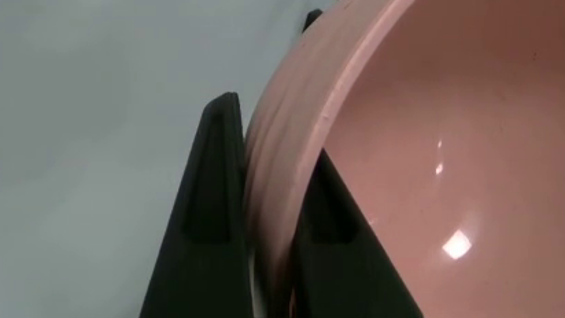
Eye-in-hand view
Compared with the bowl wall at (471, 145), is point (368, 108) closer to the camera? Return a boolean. true
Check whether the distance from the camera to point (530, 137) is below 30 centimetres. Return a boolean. true
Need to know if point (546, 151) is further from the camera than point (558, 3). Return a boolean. true
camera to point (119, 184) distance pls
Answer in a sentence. The distance between the lens and point (119, 184) is 30.7 centimetres.
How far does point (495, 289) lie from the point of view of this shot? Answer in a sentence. The estimated depth of point (495, 289) from the camera is 17.8 centimetres.
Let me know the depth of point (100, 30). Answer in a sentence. Point (100, 30) sits 20.5 centimetres from the camera.
